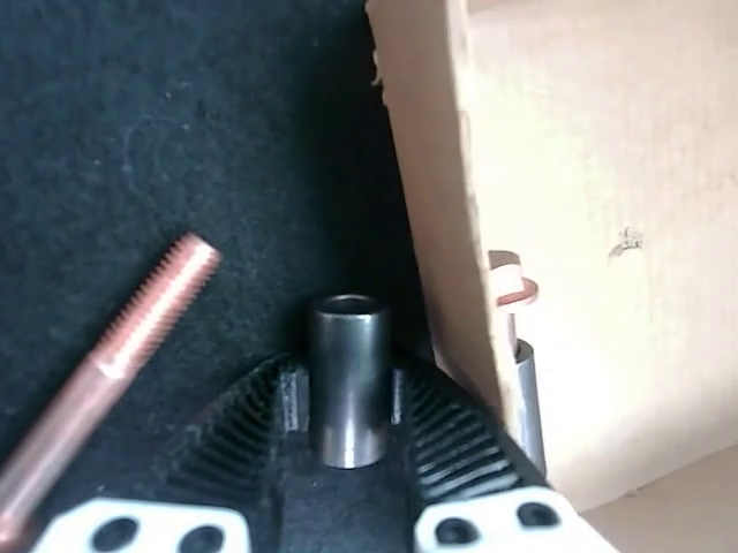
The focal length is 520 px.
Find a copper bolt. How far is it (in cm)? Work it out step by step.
Location: (117, 347)
Edge pixels: (71, 374), (112, 404)
Size in the image = √((112 − 71)² + (404 − 374)²) = 51 px
Real size ≈ 1.1 cm
Distance from the camera = focal length × real size / size in the image = 520 × 1.1 / 51 = 11.2 cm
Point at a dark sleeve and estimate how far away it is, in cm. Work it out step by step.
Location: (347, 347)
Edge pixels: (311, 382), (391, 381)
Size in the image = √((391 − 311)² + (382 − 381)²) = 80 px
Real size ≈ 1.8 cm
Distance from the camera = focal length × real size / size in the image = 520 × 1.8 / 80 = 11.7 cm
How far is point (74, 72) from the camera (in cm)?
10.4
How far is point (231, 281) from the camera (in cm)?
12.3
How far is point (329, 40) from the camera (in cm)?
11.8
